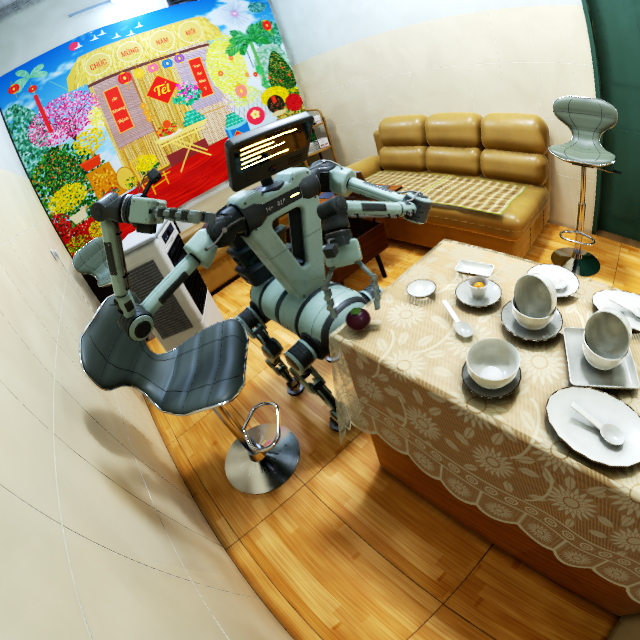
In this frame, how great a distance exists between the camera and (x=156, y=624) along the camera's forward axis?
379 mm

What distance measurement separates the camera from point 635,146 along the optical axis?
1.35 meters

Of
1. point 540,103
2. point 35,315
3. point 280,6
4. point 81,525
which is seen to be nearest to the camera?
point 81,525

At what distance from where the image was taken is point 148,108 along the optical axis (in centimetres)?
240.4

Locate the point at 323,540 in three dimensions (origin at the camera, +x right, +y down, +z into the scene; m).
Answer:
(0.013, 0.829, 1.064)

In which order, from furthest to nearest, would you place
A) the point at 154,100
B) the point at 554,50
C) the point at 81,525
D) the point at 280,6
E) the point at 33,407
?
1. the point at 280,6
2. the point at 154,100
3. the point at 554,50
4. the point at 33,407
5. the point at 81,525

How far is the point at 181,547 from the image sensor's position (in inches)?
31.03

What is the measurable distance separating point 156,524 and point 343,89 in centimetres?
382.8

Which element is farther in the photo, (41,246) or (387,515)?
(41,246)

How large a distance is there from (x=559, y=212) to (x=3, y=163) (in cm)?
403.8

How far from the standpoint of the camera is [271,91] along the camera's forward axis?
3.10 metres

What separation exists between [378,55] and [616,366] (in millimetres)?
3191

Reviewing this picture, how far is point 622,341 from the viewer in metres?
0.46

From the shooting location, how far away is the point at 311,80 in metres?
3.15

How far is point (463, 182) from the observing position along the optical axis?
2.16m

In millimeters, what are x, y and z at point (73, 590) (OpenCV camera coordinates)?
(-376, 412, 285)

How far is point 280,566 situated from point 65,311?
155.9 cm

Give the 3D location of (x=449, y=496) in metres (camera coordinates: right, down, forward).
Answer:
(0.408, 0.557, 0.894)

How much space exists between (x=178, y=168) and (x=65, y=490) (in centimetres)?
311.3

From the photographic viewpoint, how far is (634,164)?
1.43m

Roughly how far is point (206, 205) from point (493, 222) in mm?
2734

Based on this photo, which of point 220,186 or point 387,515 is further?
point 220,186

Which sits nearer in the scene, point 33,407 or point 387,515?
point 33,407
